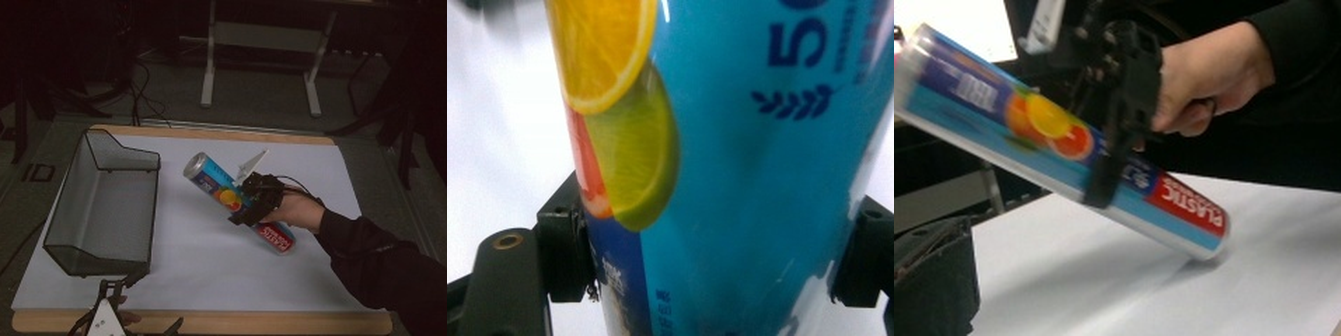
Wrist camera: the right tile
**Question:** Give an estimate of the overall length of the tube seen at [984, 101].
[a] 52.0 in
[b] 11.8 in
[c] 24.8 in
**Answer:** b

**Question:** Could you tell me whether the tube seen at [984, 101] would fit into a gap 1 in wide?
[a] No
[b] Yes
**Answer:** a

